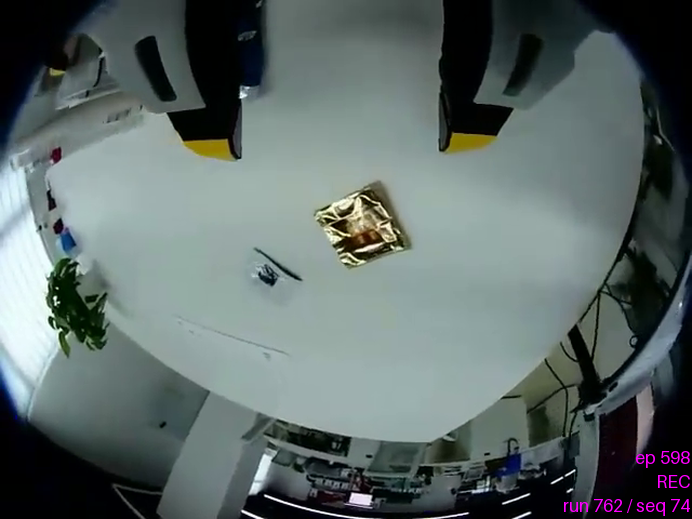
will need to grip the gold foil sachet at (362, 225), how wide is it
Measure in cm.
about 6.0 cm
